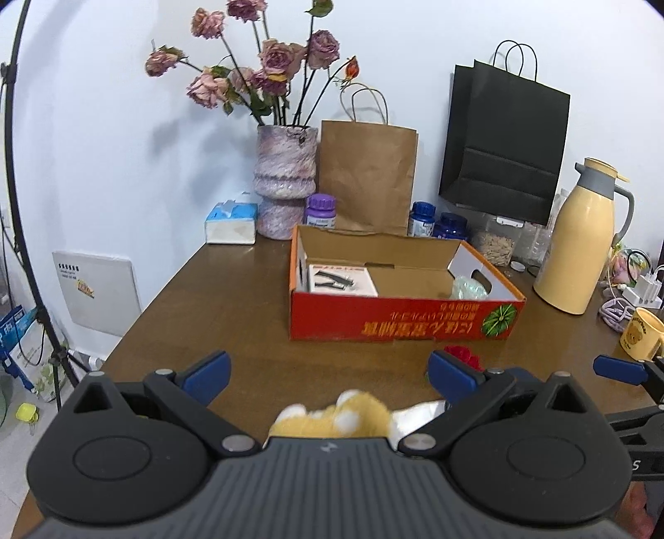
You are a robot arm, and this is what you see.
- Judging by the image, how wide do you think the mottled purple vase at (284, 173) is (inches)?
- 4.9in
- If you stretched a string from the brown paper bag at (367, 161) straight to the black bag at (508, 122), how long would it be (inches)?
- 12.8in
